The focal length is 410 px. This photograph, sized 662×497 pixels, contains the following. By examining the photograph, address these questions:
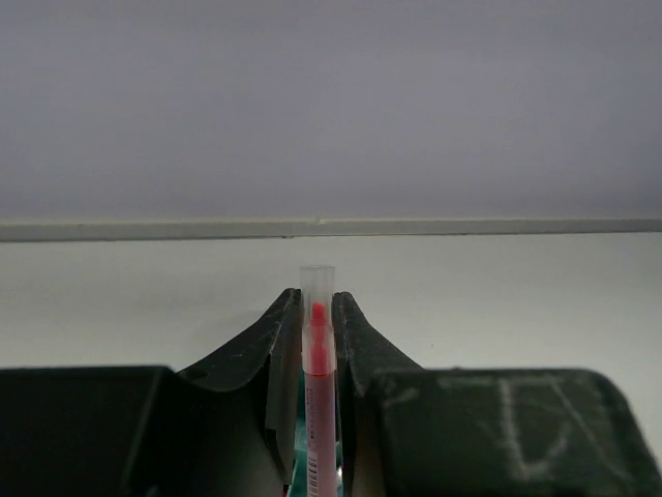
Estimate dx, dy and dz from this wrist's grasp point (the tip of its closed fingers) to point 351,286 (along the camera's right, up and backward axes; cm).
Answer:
(2.5, -1.9, -30.0)

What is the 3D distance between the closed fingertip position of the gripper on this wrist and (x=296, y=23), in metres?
0.284

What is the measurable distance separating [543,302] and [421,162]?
213mm

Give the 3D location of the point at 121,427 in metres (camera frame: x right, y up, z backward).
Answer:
(-0.017, -0.014, -0.031)

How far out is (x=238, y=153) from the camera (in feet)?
1.446

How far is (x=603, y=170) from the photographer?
507mm

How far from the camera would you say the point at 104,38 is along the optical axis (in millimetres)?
334

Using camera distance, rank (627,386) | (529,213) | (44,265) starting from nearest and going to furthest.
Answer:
(627,386) < (44,265) < (529,213)

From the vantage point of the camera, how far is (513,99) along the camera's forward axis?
0.416 m

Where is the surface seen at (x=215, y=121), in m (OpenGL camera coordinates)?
(-0.119, 0.134, -0.406)

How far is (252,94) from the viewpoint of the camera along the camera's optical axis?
0.386m

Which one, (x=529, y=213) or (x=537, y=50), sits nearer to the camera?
(x=537, y=50)

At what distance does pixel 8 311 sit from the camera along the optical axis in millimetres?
394

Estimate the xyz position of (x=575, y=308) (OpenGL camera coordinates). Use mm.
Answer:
(276, -61, -459)

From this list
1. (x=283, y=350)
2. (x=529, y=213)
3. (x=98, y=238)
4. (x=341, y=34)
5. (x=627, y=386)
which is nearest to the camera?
(x=283, y=350)

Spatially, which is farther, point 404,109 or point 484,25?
point 404,109

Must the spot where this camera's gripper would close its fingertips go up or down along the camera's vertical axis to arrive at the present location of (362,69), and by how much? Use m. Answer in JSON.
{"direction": "up", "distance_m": 0.189}

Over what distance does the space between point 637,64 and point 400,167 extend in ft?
0.821

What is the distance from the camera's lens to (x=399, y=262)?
1.567 feet

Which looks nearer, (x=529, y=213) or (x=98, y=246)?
(x=98, y=246)

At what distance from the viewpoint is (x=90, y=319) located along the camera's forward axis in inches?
15.59

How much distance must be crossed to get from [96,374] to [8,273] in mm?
502

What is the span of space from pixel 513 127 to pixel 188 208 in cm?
38.9

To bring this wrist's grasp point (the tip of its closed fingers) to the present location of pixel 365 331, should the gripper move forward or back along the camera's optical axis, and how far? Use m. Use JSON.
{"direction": "back", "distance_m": 0.049}

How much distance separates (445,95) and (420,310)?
22.3cm

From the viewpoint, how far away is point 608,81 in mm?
407

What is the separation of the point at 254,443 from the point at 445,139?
441 millimetres
